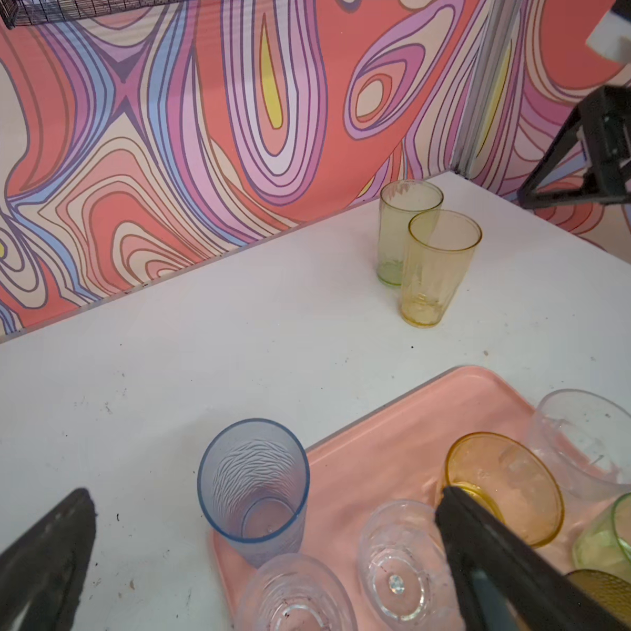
**Question:** How far sideways must you move the gripper to be aligned with the salmon-pink tray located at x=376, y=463?
**Answer:** 123 mm right

**Question:** Give the depth of the salmon-pink tray relative to the camera.
**Answer:** 389 mm

